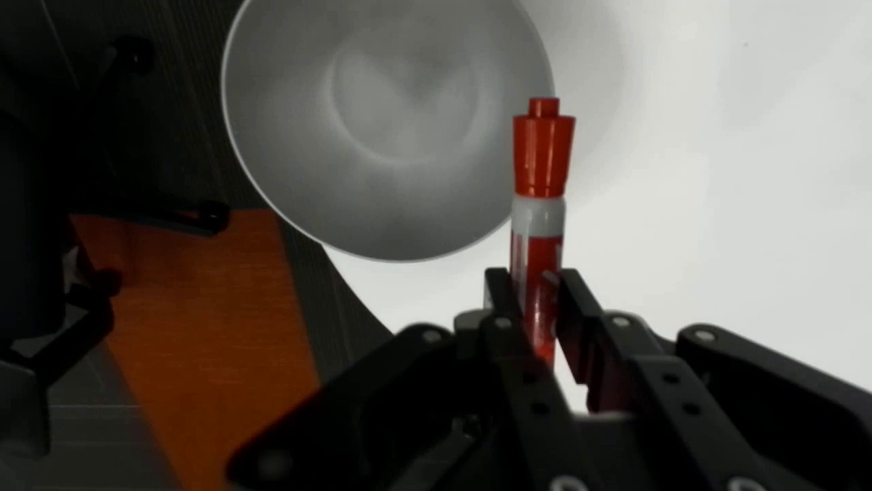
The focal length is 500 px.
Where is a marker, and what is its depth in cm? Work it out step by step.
Position in the image: (543, 128)
Opposite edges: (511, 228), (562, 233)
Span in pixels = √((562 − 511)² + (233 − 228)²) = 51 px
Physical span ≈ 1.6 cm
Distance from the camera = focal length × physical span ÷ span in pixels = 500 × 1.6 ÷ 51 = 15.7 cm
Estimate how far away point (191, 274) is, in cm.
129.6
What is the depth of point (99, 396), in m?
1.58
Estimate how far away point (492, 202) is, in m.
0.30
